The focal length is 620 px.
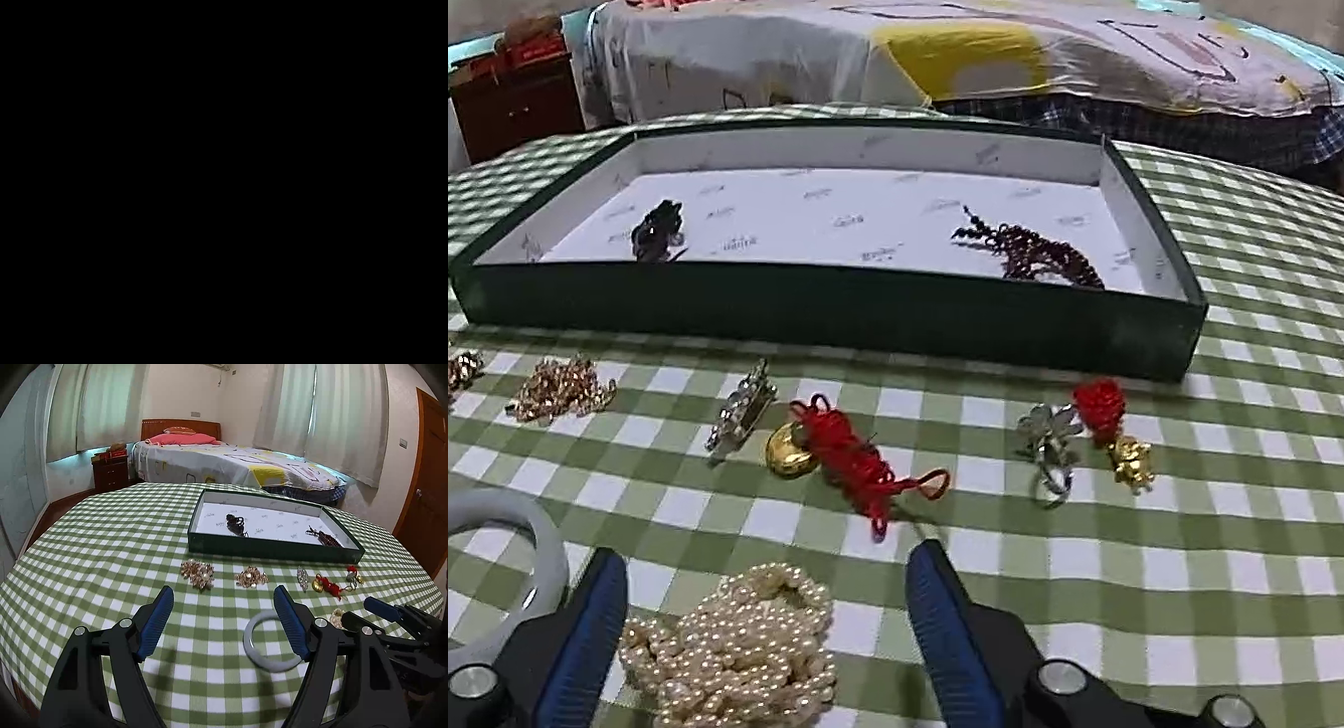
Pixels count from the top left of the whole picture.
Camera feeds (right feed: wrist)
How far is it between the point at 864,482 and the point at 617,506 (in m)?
0.08

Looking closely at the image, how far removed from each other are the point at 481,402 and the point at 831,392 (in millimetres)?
144

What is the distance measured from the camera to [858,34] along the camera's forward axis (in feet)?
1.92

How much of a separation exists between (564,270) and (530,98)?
2.08 metres

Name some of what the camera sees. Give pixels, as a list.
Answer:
- pearl necklace (739, 670)

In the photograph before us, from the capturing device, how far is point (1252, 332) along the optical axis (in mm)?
257

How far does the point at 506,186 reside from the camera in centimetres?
44.3

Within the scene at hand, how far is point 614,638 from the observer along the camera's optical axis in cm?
9.4

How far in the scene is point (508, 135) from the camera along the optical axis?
5.757 feet

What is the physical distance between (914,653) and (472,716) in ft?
0.34

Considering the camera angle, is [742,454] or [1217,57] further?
[1217,57]

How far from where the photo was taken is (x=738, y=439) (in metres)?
0.19

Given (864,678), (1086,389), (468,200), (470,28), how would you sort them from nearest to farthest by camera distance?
1. (864,678)
2. (1086,389)
3. (468,200)
4. (470,28)

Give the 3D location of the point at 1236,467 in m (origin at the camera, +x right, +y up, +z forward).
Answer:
(0.121, -0.033, 0.189)

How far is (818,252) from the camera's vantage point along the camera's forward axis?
0.980 ft

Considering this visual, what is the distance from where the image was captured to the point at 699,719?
0.348ft

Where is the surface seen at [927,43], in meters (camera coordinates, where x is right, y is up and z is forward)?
(0.048, 0.334, 0.587)

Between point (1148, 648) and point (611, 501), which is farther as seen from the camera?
point (611, 501)
